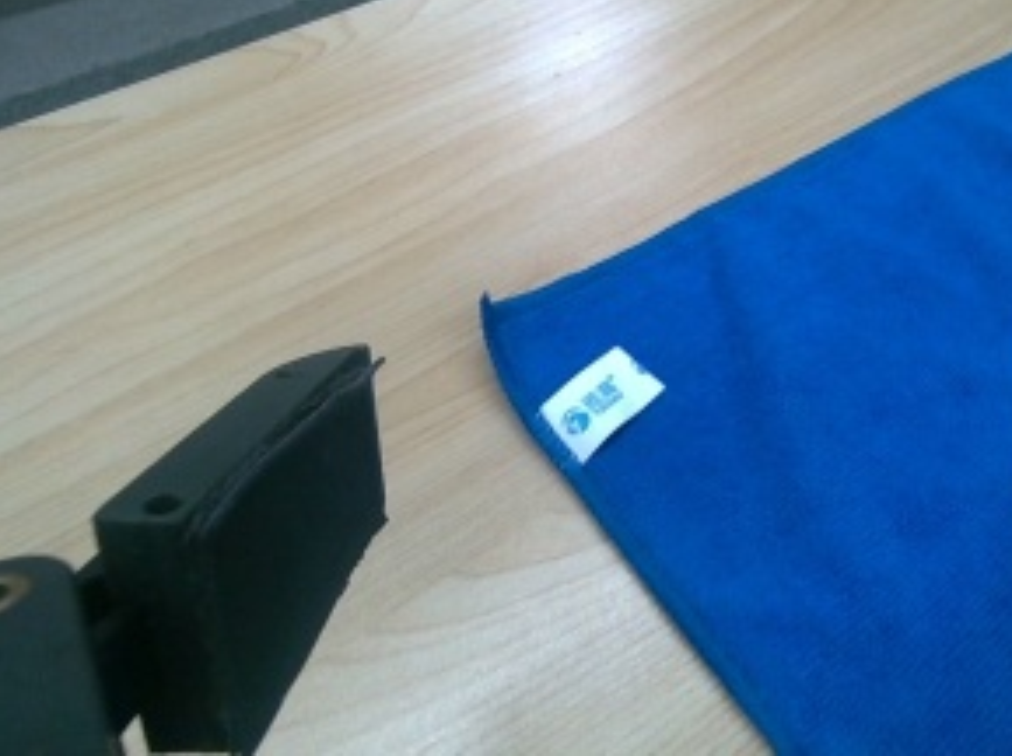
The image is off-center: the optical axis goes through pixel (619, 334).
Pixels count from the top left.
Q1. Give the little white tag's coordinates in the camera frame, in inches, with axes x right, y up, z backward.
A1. (-0.2, -0.7, -8.8)

